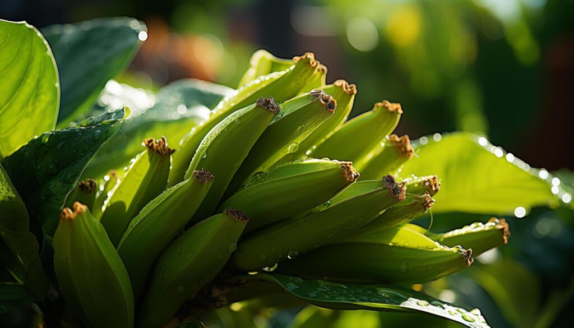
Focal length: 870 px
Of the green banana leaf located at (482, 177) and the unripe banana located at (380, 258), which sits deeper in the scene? green banana leaf
